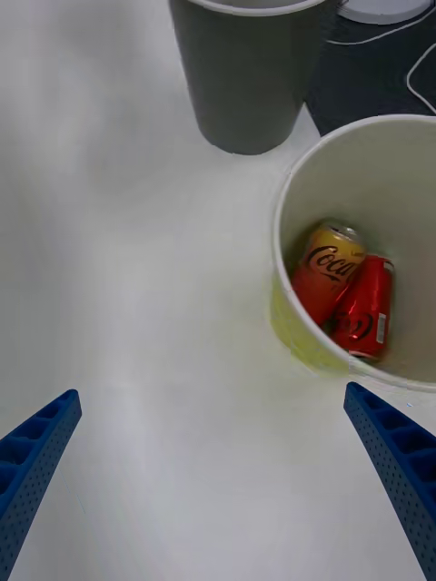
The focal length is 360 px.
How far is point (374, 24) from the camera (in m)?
0.623
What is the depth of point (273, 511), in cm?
40.8
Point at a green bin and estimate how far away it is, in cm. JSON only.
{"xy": [283, 273], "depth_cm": 24.1}
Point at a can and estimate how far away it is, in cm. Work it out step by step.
Position in the image: (326, 264)
Edges: (302, 258), (346, 284)
Size in the image = sqrt((346 - 302)^2 + (284 - 258)^2) = 51 px
Actual size ≈ 5.2 cm
Distance = focal length * actual size / size in the image = 360 * 5.2 / 51 = 36.7 cm
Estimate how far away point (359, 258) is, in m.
0.344
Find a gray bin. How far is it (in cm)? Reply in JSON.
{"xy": [245, 81], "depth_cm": 39.6}
